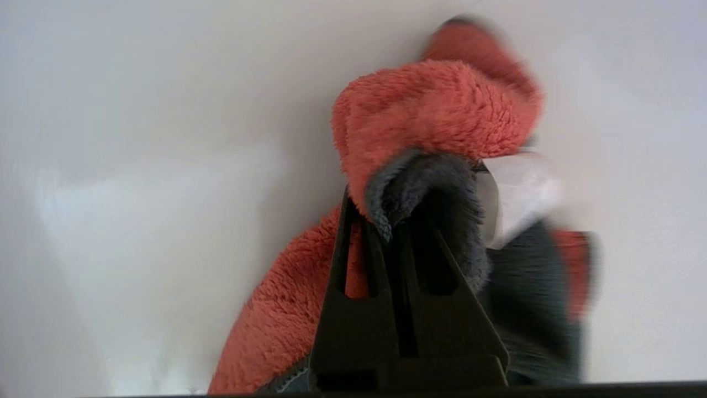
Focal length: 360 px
Q1. Taking depth into account, what's the distance between pixel 413,47 and pixel 248,371? I need it in m.
A1. Roughly 0.149 m.

Q2. How far is pixel 558,270 from me, looking through this camera? I need it in m.
A2. It's roughly 0.136 m from the lens.

Q3. Calculate the distance from pixel 269,348 to pixel 409,54. I need it in m.
A3. Best guess: 0.135 m.

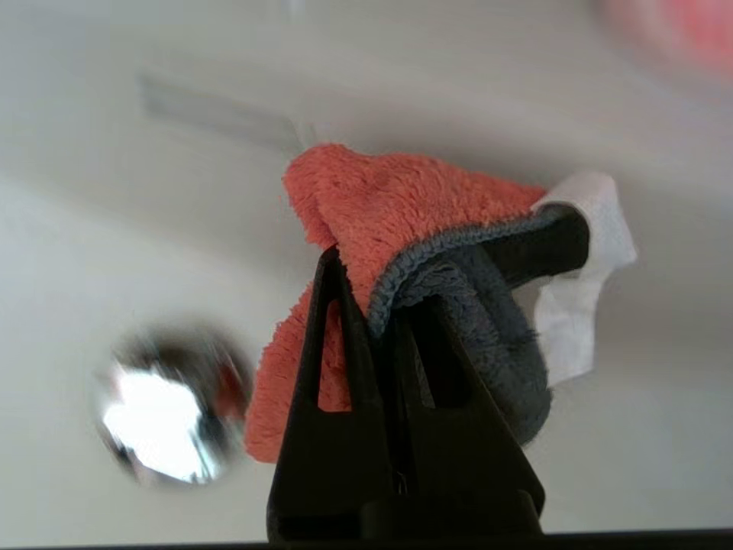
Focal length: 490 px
Q4. Taking depth into account, what's the distance between pixel 69,391 and pixel 1,471? I need it in m.
A4. Roughly 0.047 m.

Q5. How far is pixel 69,391 from me, looking through this camera? I need it in m.
A5. It's roughly 0.236 m from the lens.

Q6. Calculate the distance from pixel 105,260 to pixel 610,353. I need it in m.
A6. Best guess: 0.253 m.

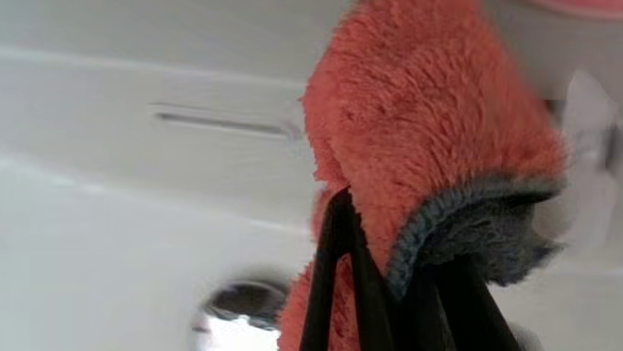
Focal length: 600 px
Q7. Taking depth into account, what's the distance between pixel 164,220 and pixel 91,232? I need it in m.
A7. Roughly 0.051 m.

Q8. How far is pixel 164,220 from me, looking through this camera? I need it in m.
A8. It's roughly 0.377 m from the lens.

Q9. Calculate the distance from pixel 183,51 to pixel 185,282. I need it in m.
A9. Best guess: 0.169 m.

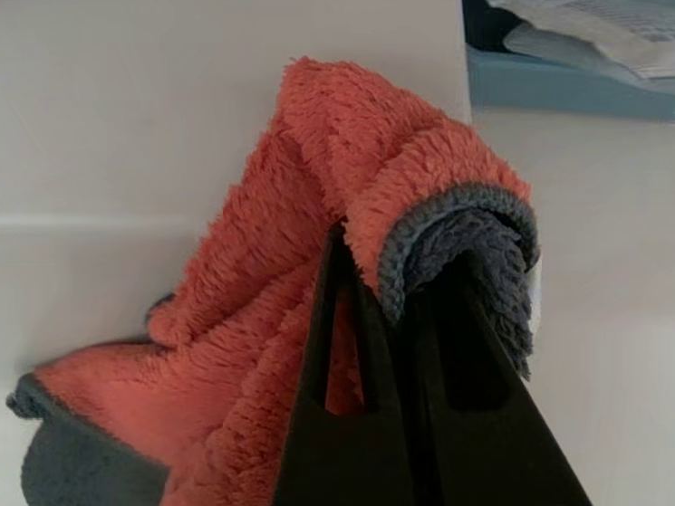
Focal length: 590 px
Q10. Taking depth into account, what's the distance between pixel 29,14 and pixel 123,331? I need it in m.
A10. Roughly 0.078 m.

Q11. How far is pixel 57,357 from me, looking through this camera? I need it in m.
A11. It's roughly 0.164 m from the lens.

Q12. Calculate the distance from pixel 401,78 to the towel at pixel 267,289. I need it in m.
A12. Best guess: 0.057 m.

